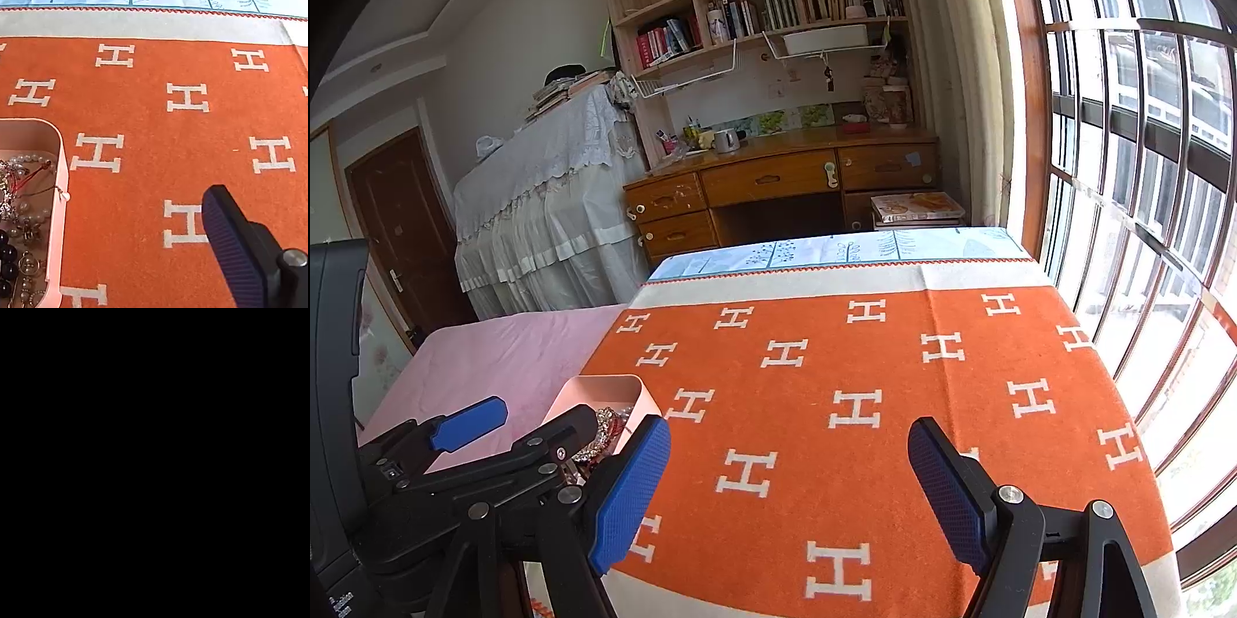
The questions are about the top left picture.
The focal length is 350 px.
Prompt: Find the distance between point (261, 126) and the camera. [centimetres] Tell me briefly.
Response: The distance between the lens and point (261, 126) is 36.3cm.

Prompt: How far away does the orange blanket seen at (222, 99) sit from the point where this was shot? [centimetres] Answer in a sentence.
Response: The distance between the camera and the orange blanket seen at (222, 99) comes out to 38.4cm.

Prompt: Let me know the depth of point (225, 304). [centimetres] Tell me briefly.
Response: The range from the camera to point (225, 304) is 25.3cm.

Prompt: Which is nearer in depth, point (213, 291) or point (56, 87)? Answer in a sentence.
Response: From the camera's viewpoint, the closer of point (213, 291) and point (56, 87) is point (213, 291).

